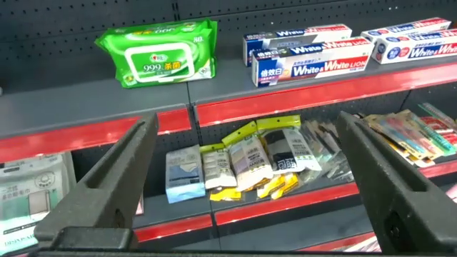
Along whichever side is longest, how long is the green wipes pack? Roughly is fine. 18cm
Could you tell me the width of the green wipes pack? Roughly is fine. 11cm
